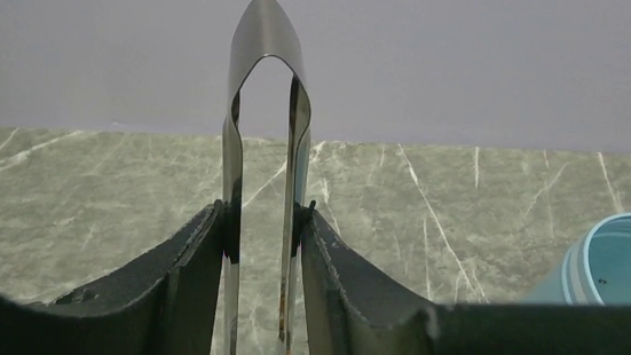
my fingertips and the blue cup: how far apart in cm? About 26.0 cm
